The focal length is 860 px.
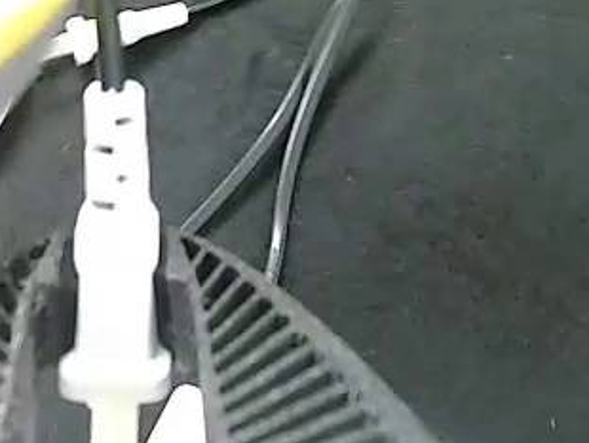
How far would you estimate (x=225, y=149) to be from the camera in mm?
269

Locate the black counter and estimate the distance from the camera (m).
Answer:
(561, 170), 0.267 m

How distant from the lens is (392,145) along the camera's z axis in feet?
0.883

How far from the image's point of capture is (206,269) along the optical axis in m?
0.123

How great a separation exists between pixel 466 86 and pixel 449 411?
0.097 m

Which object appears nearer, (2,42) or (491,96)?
(2,42)

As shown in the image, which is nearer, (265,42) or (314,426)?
(314,426)

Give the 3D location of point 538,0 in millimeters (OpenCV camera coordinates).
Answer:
(77, -70, 283)

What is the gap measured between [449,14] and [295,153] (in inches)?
2.70

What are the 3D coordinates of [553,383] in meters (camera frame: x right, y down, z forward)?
(0.068, 0.043, 0.251)

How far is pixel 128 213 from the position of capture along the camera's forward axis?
4.43 inches

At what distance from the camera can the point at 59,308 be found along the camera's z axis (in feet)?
0.373

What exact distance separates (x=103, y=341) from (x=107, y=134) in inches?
1.20

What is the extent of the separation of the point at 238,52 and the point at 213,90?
0.016 m

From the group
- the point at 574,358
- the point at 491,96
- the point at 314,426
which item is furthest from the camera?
the point at 491,96

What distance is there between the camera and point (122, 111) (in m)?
0.105

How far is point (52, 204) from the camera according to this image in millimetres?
263

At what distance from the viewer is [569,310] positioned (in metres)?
0.256

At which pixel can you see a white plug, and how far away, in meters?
(113, 151), 0.107 meters
